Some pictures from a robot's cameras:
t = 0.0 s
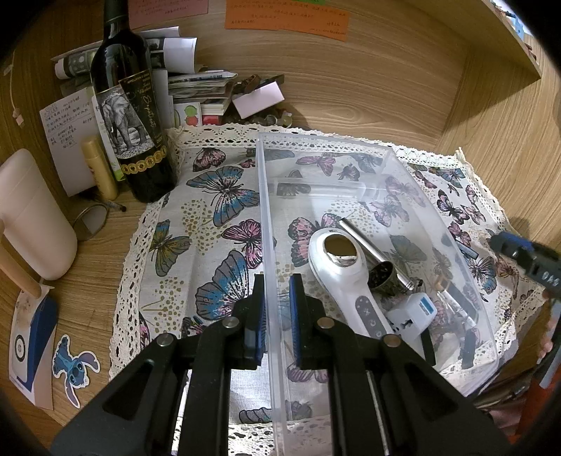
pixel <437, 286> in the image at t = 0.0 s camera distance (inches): 7.0
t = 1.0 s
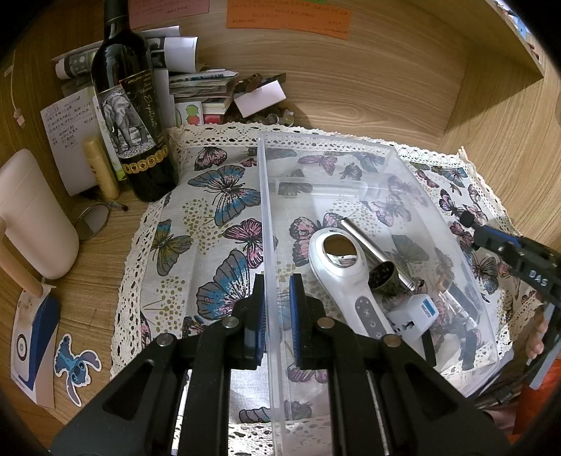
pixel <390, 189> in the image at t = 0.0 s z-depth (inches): 9.6
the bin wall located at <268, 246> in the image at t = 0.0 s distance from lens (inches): 4.7
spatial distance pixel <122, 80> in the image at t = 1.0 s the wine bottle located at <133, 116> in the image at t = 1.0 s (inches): 1.7
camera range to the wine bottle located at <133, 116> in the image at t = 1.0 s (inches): 6.3
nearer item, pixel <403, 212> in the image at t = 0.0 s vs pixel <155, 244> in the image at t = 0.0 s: pixel <155, 244> in the image at t = 0.0 s
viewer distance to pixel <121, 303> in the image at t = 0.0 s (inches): 5.9
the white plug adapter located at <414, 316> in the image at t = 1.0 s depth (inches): 5.1
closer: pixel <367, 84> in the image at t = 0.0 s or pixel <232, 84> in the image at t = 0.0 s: pixel <232, 84> in the image at t = 0.0 s
